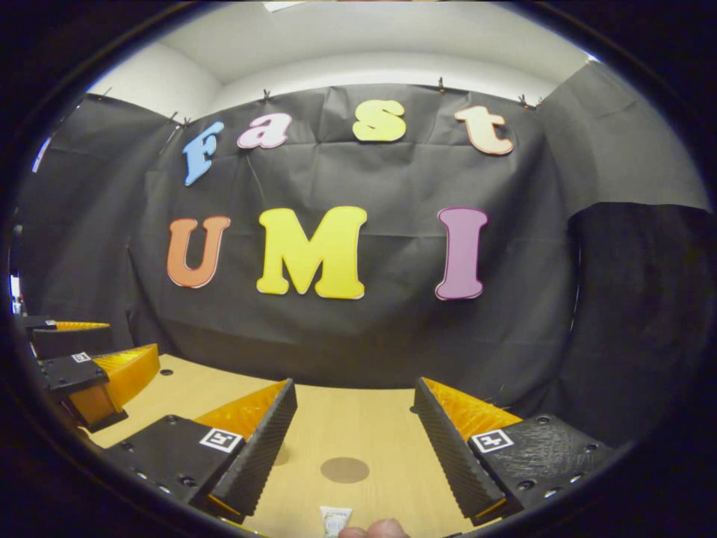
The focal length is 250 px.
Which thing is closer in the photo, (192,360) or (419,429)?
(419,429)

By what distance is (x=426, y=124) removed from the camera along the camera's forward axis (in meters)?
0.73

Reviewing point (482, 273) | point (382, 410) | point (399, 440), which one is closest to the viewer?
point (399, 440)

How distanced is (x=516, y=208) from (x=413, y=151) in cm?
42.2

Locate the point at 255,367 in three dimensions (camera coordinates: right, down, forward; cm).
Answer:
(-34.3, 36.5, 66.6)

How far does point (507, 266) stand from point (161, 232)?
1247 mm

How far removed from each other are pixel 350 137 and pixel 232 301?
0.74 m

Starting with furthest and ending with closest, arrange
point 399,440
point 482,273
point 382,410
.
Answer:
1. point 482,273
2. point 382,410
3. point 399,440

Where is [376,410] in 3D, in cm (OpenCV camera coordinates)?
(4.7, 43.0, 52.9)

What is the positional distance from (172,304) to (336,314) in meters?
0.60

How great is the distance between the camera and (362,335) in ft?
2.17

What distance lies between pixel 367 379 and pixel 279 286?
428 millimetres

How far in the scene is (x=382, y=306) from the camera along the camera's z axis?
65.9cm

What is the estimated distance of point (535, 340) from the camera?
62.4 cm

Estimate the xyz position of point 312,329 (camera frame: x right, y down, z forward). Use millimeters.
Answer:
(-135, 202, 664)

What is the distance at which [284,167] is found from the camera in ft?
2.29

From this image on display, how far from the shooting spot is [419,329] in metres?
0.66

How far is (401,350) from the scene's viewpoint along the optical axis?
2.187ft

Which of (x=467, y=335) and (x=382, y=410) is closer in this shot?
(x=382, y=410)

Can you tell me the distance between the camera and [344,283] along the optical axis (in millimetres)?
671

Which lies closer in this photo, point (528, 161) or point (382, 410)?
point (382, 410)

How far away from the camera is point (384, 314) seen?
657 millimetres

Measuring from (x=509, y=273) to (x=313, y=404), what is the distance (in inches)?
29.12
